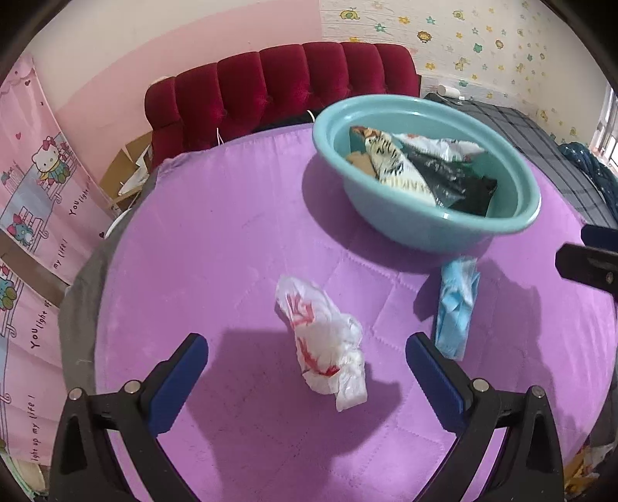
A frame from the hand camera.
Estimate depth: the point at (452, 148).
It's 8.9 inches away.

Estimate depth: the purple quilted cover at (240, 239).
It's 10.1 inches away.

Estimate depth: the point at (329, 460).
It's 5.6 inches away.

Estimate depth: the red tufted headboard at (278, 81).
It's 28.9 inches away.

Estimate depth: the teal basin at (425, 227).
It's 6.6 inches away.

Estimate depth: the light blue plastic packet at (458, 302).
It's 6.6 inches away.

